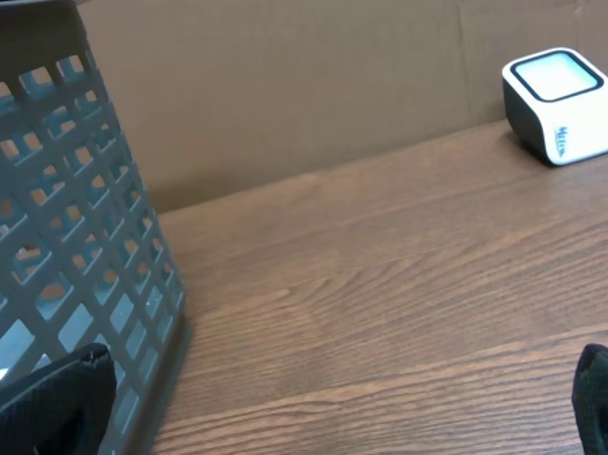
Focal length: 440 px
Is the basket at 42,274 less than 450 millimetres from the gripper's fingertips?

yes

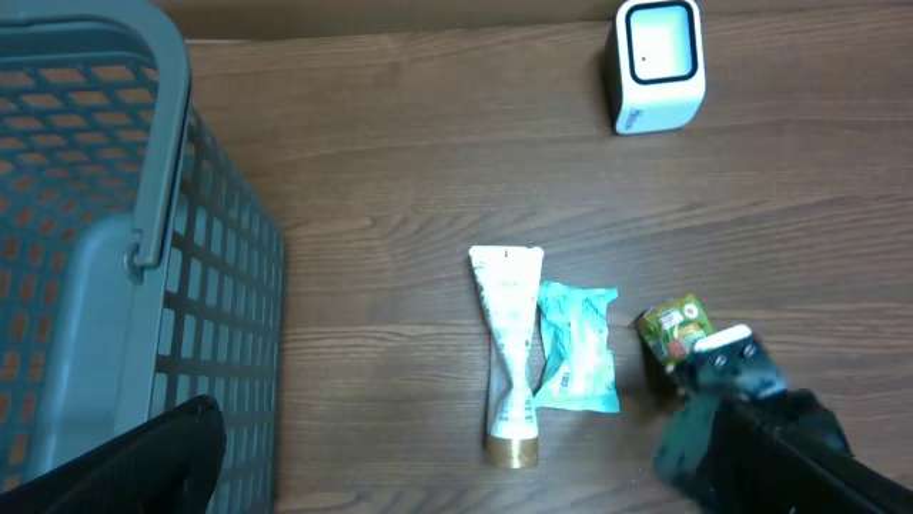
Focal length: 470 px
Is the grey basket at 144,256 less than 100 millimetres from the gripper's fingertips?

no

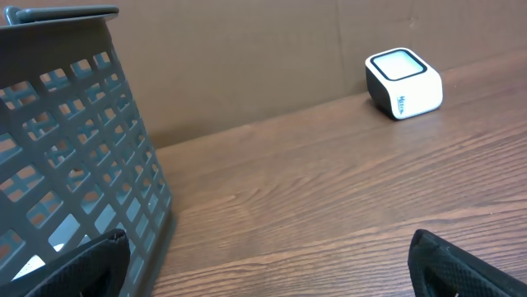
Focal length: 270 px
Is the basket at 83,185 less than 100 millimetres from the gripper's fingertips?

no

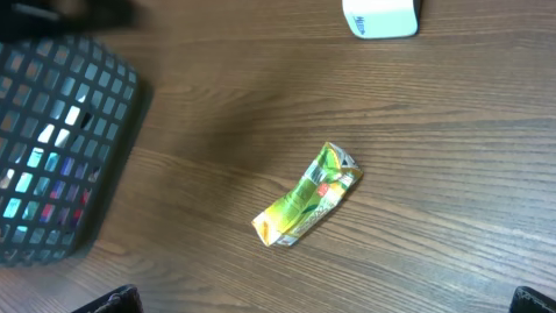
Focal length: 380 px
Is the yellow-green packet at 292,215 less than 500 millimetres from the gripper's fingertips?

yes

